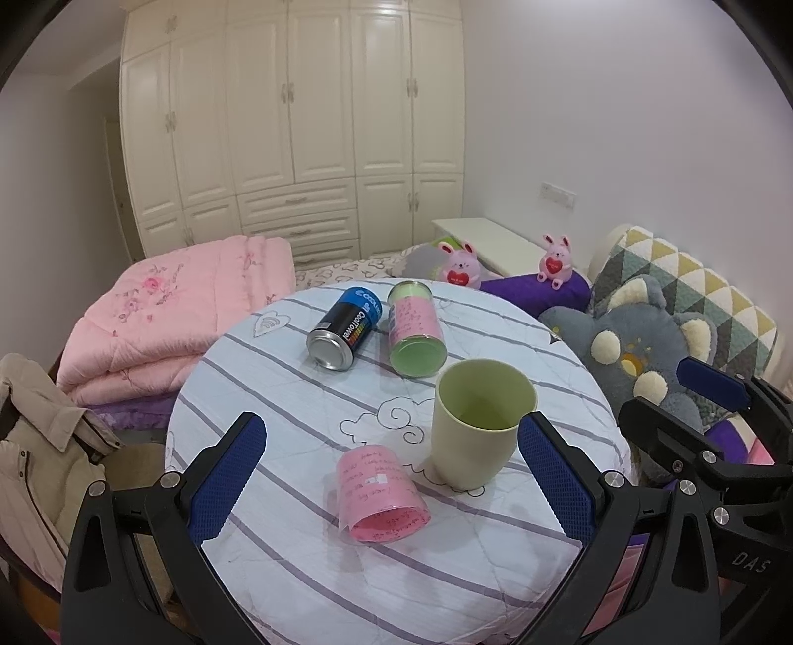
Suppose the image is a map with north at the bottom. Is the pink-labelled green canister north of the pink paper-wrapped cup?
a: yes
b: no

b

Would a student be correct in claiming the camera is closer to the pink paper-wrapped cup than to the pink-labelled green canister?
a: no
b: yes

b

If a level laser beam moves upward across the image from its bottom, which of the pink-labelled green canister or the pink paper-wrapped cup does it cross first?
a: the pink paper-wrapped cup
b: the pink-labelled green canister

a

If a depth image from this camera shows near things brighter, would the pink paper-wrapped cup appear darker than the pink-labelled green canister?
a: no
b: yes

a

